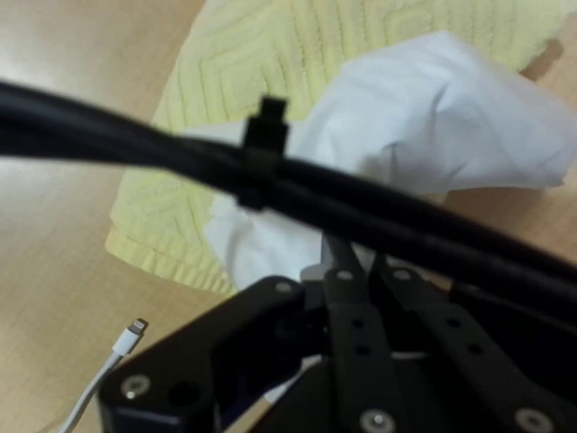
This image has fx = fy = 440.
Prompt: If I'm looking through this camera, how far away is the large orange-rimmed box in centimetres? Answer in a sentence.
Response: This photo doesn't show any large orange-rimmed box.

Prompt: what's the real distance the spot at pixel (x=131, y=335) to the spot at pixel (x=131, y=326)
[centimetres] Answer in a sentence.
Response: Measured point to point, the spot at pixel (x=131, y=335) and the spot at pixel (x=131, y=326) are 0.5 cm apart.

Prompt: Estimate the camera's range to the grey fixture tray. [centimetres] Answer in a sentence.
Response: I can't see the grey fixture tray here.

